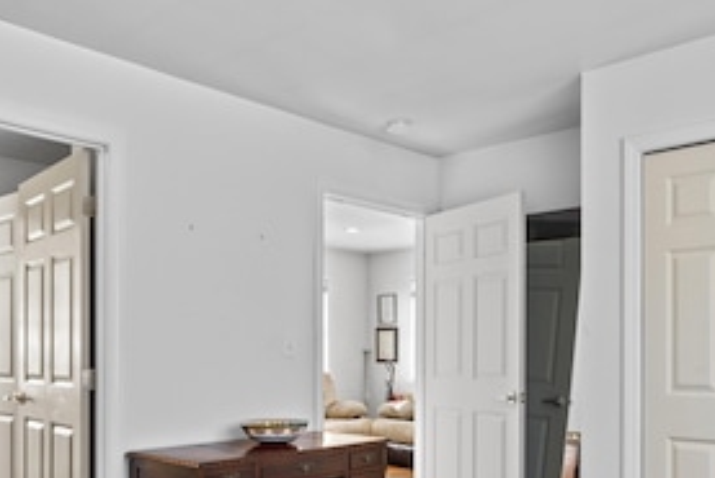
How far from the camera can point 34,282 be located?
3.92m

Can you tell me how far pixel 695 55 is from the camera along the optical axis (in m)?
3.21

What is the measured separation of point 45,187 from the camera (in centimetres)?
388

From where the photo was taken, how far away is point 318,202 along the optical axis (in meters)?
4.28

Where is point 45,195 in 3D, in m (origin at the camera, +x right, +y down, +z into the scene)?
(-1.48, -0.18, 3.88)

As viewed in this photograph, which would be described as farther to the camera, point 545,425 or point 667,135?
point 545,425

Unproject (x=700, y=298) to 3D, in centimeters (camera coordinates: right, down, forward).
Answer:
(141, 25, 308)

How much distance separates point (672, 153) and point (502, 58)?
0.83 m

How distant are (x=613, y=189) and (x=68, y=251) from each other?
2.44m

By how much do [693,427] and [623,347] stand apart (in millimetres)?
443

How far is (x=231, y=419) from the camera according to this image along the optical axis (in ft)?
12.3

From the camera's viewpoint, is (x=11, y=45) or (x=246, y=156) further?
(x=246, y=156)

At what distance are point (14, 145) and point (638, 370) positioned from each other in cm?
395

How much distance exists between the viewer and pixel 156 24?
319 cm

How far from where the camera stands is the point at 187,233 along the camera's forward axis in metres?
3.69

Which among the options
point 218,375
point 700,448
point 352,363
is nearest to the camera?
point 700,448

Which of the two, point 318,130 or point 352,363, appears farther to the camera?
point 352,363

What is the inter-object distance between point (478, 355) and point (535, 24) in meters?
1.96

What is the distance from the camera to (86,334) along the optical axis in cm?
345

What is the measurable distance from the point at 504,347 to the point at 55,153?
3.10 metres

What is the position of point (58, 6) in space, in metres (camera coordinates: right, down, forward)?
(-1.08, -0.82, 3.06)

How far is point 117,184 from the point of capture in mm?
3465

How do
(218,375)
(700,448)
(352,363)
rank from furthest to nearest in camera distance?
(352,363)
(218,375)
(700,448)
